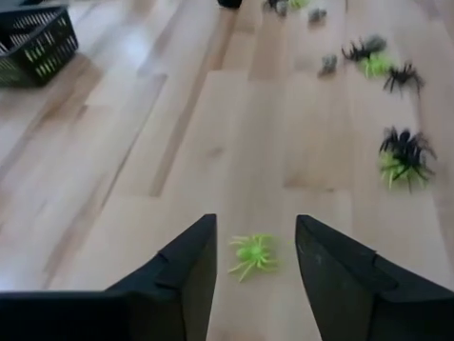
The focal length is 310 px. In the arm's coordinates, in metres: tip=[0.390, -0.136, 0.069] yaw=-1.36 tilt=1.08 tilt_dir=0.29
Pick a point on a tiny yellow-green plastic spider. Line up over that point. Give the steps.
Tiny yellow-green plastic spider: pixel (251, 254)
Going straight down, the gripper lands at: (269, 300)
Offset right in the image ~ -0.007 m
Offset up in the image ~ 0.027 m
Image right, in the arm's axes = (cos(yaw), sin(yaw)) = (cos(-1.36), sin(-1.36)) = (0.209, -0.978)
Image up, in the arm's axes = (-sin(yaw), cos(yaw)) = (0.978, 0.209)
Move = offset right * image right + offset up * image up = -0.007 * (0.209, -0.978) + 0.027 * (0.978, 0.209) = (0.025, 0.012) m
New position = tip + move = (0.390, -0.136) + (0.025, 0.012) = (0.415, -0.124) m
Distance to move = sqrt(0.025**2 + 0.012**2) = 0.028 m
Lined up already (within 0.02 m)? 0.028 >= 0.02, so no
